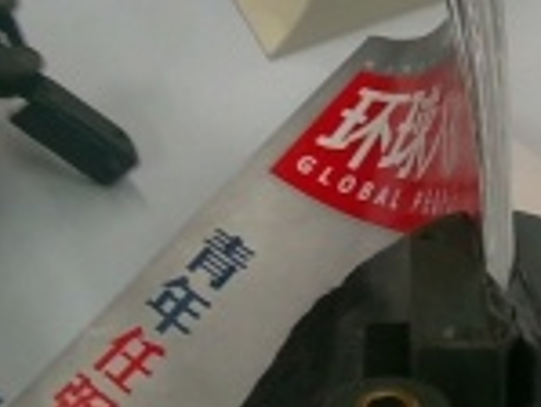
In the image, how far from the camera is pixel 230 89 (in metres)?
0.320

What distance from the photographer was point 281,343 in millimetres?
238

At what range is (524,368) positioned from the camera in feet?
0.257

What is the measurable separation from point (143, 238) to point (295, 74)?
0.091m

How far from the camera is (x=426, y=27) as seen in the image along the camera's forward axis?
32.7cm

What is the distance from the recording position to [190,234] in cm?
26.8

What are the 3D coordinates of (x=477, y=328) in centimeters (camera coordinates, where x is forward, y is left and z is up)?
(8.0, -2.2, -1.3)

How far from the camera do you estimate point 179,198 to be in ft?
0.958

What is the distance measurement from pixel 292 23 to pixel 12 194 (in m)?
0.128

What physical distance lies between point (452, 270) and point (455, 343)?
0.060 feet

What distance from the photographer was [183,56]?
334mm

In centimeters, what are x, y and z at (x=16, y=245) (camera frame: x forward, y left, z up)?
(29.0, 8.5, -1.5)

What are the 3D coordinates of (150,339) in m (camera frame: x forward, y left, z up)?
(0.252, 0.035, -0.042)

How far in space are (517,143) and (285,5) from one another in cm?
12.0

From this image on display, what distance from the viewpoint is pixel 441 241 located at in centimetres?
10.7

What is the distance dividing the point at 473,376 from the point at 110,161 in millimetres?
225

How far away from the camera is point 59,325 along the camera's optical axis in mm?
269
